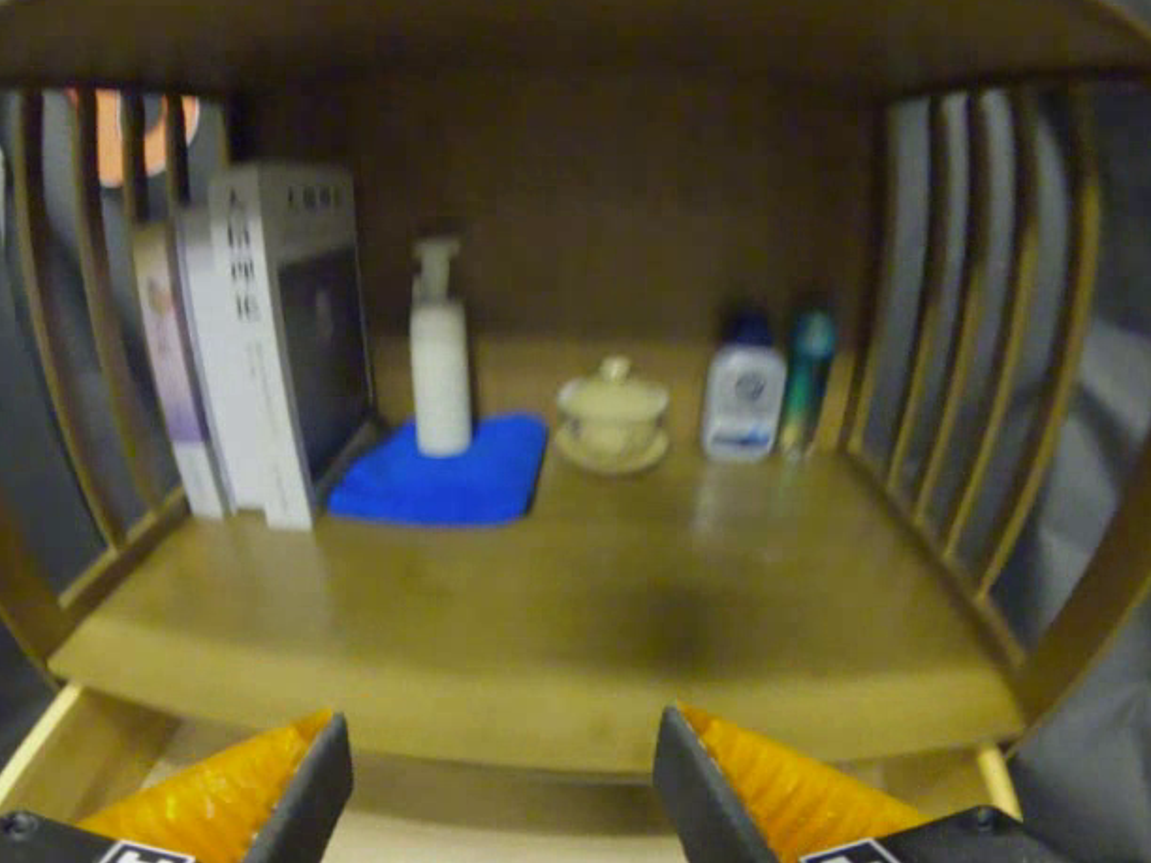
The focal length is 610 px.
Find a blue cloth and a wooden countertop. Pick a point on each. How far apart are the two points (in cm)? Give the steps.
Blue cloth: pixel (444, 472), depth ≈ 43.1 cm
Wooden countertop: pixel (535, 621), depth ≈ 30.9 cm
Offset across the image ≈ 10.9 cm
Depth offset = 43.1 − 30.9 = 12.2 cm
Straight-line distance = √(offset across the image² + depth offset²) = √(10.9² + 12.2²) = 16.4 cm
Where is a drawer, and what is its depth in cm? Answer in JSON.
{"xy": [81, 743], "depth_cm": 25.2}
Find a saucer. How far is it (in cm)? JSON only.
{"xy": [614, 465], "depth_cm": 44.3}
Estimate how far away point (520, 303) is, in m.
0.460
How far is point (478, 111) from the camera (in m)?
0.377
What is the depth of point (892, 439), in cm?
38.7
